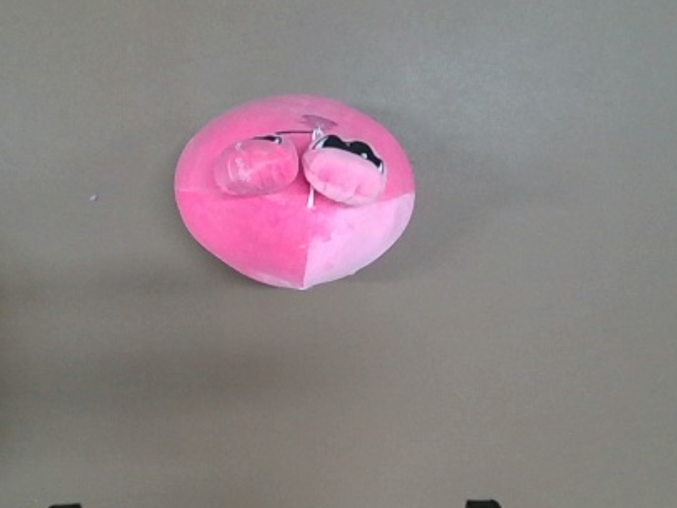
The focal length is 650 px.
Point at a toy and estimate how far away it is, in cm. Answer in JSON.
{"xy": [294, 187], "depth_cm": 43.3}
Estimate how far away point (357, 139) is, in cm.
46.6
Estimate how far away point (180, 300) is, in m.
0.615
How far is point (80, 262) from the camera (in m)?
0.611
